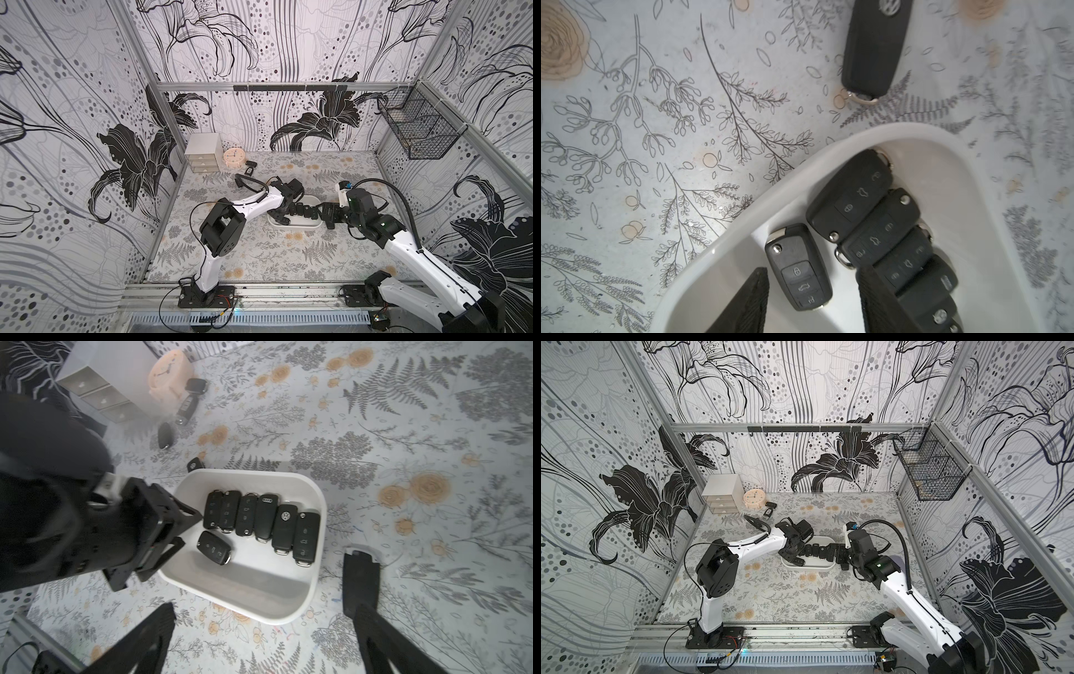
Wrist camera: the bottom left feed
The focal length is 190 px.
Q1. How much left-right adjustment before the fingers are lined up with the car key at [213, 548]?
A) 8.3 cm left B) 8.3 cm right
A1. A) 8.3 cm left

Q2. What's the depth to the car key at [213, 548]?
A) 30.5 cm B) 14.5 cm
A2. A) 30.5 cm

